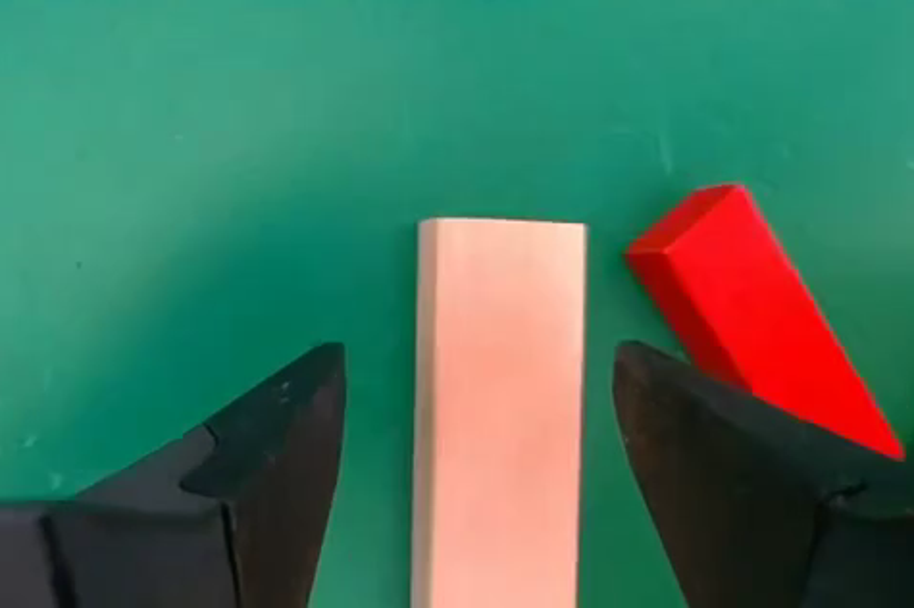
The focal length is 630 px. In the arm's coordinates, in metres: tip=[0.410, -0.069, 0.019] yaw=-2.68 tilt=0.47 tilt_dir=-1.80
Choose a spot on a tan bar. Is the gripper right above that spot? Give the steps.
Tan bar: at (501, 395)
Where the gripper would land: (471, 373)
Error right in the picture ≈ 0.006 m
Error up in the picture ≈ -0.004 m
Picture right, in the arm's axes = (cos(yaw), sin(yaw)) = (cos(-2.68), sin(-2.68)) = (-0.895, -0.445)
Picture up, in the arm's axes = (-sin(yaw), cos(yaw)) = (0.445, -0.895)
Move = error right × picture right + error up × picture up = 0.006 × (-0.895, -0.445) + (-0.004) × (0.445, -0.895) = (-0.007, 0.001) m
Target = tip + move = (0.410, -0.069) + (-0.007, 0.001) = (0.403, -0.068) m
Length of the move = √((-0.007)² + 0.001²) = 0.007 m
Lined up (within 0.02 m)? 0.007 < 0.02, so yes
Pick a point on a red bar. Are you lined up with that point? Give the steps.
Red bar: at (753, 308)
Where the gripper would land: (471, 373)
Error right in the picture ≈ 0.062 m
Error up in the picture ≈ 0.010 m
Picture right, in the arm's axes = (cos(yaw), sin(yaw)) = (cos(-2.68), sin(-2.68)) = (-0.895, -0.445)
Picture up, in the arm's axes = (-sin(yaw), cos(yaw)) = (0.445, -0.895)
Move = error right × picture right + error up × picture up = 0.062 × (-0.895, -0.445) + 0.010 × (0.445, -0.895) = (-0.051, -0.037) m
Target = tip + move = (0.410, -0.069) + (-0.051, -0.037) = (0.359, -0.106) m
Length of the move = √((-0.051)² + (-0.037)²) = 0.063 m
Lined up (within 0.02 m)? 0.063 ≥ 0.02, so no
